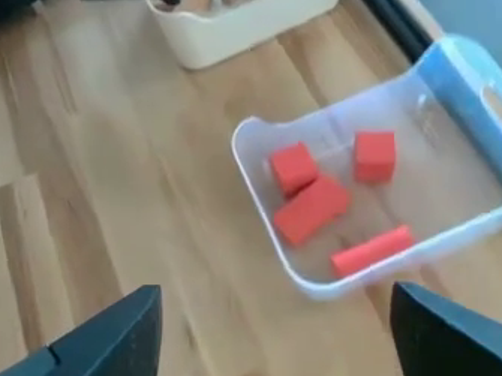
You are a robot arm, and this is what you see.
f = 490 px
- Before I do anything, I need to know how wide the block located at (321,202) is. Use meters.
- 0.034 m
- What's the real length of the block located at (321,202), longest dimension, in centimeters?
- 6.2 cm
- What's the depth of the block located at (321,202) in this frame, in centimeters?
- 39.2 cm
